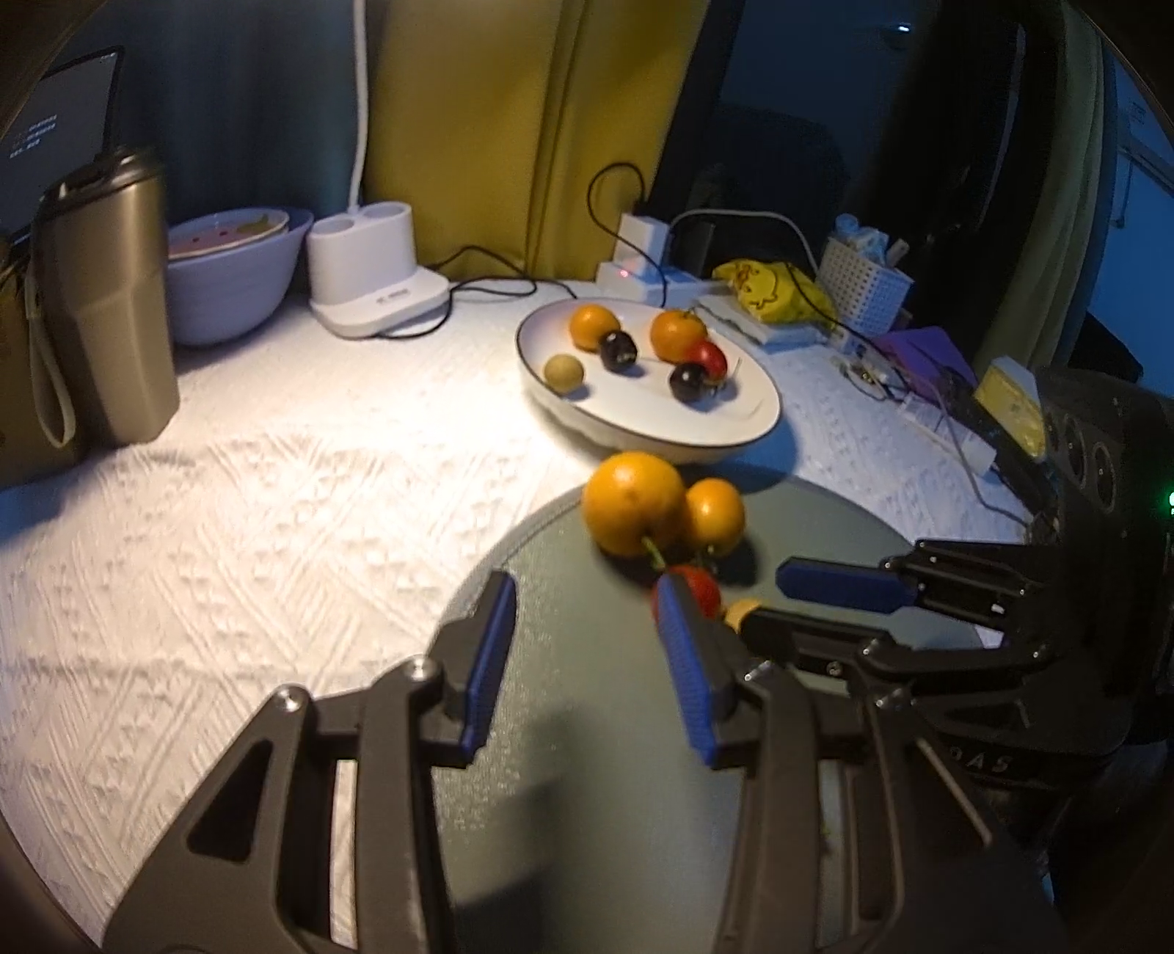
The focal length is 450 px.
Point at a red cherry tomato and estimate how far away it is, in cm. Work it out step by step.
Position in the image: (703, 352)
Edges: (692, 345), (726, 376)
Span in the image = √((726 − 692)² + (376 − 345)²) = 46 px
True span ≈ 3.1 cm
Distance from the camera = focal length × true span / span in the image = 450 × 3.1 / 46 = 30.3 cm
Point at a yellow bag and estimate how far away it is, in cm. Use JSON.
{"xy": [776, 293], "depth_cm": 38.9}
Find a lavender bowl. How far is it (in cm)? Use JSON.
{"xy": [218, 293], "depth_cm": 20.2}
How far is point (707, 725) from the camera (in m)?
0.068
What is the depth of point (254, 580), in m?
0.143
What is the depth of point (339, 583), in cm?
15.6
